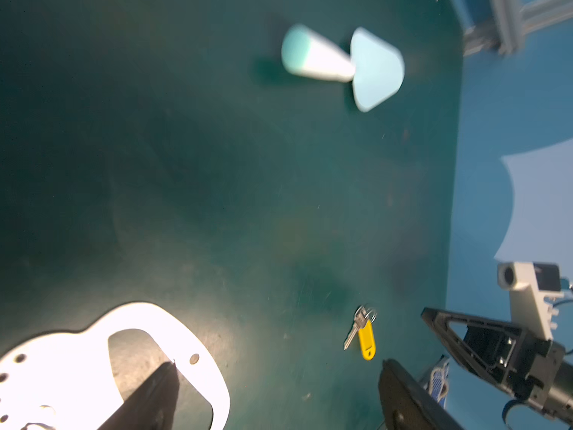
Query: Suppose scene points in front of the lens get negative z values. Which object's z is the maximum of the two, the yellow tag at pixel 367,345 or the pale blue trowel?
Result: the pale blue trowel
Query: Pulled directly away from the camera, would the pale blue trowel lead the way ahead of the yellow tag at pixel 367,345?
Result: no
